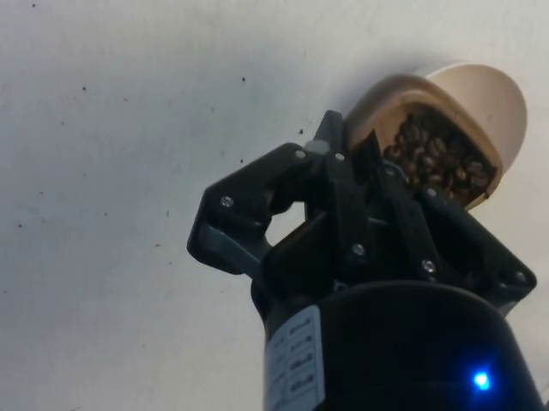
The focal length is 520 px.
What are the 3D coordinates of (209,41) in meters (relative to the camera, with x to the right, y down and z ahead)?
(-0.048, -0.125, 0.377)

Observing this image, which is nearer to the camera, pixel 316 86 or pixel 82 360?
pixel 316 86

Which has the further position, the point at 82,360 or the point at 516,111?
the point at 82,360

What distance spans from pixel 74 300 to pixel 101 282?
0.031 metres

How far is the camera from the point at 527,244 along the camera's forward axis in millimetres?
534

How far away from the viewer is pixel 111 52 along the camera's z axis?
369 mm

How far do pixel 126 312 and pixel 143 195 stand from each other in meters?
0.124

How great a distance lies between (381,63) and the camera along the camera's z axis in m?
0.409

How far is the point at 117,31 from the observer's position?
36.2cm

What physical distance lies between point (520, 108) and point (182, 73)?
0.262 metres

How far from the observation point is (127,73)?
37.8 cm

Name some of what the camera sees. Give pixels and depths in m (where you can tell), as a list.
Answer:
- cup [403, 104]
- bowl [496, 101]: 0.414 m

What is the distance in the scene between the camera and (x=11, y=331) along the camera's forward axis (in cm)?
47.5

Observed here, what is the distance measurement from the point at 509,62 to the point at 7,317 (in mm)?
481

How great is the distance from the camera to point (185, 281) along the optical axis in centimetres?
48.1

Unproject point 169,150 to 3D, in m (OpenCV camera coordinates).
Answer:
(-0.085, -0.051, 0.414)

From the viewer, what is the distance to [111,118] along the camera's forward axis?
392 millimetres

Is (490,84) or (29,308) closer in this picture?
(490,84)
